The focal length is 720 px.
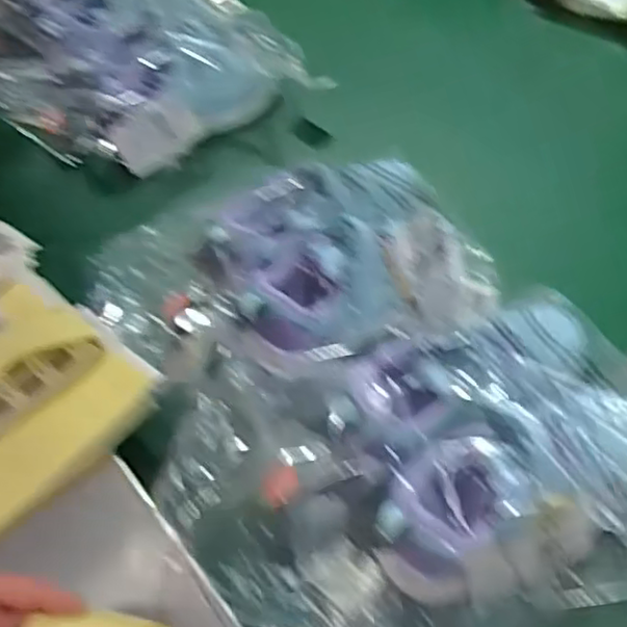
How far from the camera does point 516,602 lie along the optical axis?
0.399 m

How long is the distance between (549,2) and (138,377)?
66.5 cm

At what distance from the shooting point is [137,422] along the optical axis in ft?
1.560

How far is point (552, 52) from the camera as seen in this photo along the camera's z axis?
836 millimetres

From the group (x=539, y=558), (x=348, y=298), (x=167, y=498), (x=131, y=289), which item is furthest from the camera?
(x=131, y=289)

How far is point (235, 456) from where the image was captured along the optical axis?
0.424 metres

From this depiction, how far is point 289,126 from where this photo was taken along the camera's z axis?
0.745 m

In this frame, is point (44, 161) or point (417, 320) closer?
point (417, 320)

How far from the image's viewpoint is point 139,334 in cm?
54.2

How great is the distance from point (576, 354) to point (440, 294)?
0.115 metres

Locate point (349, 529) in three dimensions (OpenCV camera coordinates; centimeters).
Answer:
(2.3, 13.7, 44.9)

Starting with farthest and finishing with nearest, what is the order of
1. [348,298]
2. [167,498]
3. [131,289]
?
1. [131,289]
2. [348,298]
3. [167,498]

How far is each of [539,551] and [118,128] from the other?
0.514 meters

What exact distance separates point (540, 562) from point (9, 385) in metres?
0.354

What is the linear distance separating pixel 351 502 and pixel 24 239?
0.333 meters

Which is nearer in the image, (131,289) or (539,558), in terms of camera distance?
(539,558)

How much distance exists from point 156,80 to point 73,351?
0.303m

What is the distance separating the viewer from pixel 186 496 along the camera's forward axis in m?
0.432

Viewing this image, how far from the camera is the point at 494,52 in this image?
0.900 meters

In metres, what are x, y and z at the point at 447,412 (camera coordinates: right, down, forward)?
(0.081, 0.060, 0.428)

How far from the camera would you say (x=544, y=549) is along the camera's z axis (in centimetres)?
38.2

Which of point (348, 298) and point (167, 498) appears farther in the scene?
point (348, 298)

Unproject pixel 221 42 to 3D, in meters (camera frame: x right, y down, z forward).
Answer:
(-0.089, -0.264, 0.712)
